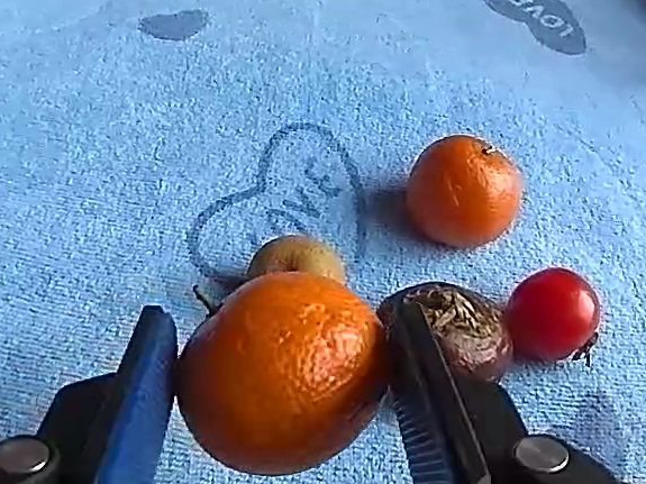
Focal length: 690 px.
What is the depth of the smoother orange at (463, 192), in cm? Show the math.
Physical size ≈ 3.7 cm
Endpoints: (446, 244), (481, 140)
Size in the image = √((481 - 446)² + (244 - 140)²) = 110 px
Depth = focal length · physical size / size in the image = 690 · 3.7 / 110 = 23.2 cm
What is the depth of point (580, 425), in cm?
18.0
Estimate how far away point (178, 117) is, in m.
0.265
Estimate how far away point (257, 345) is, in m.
0.107
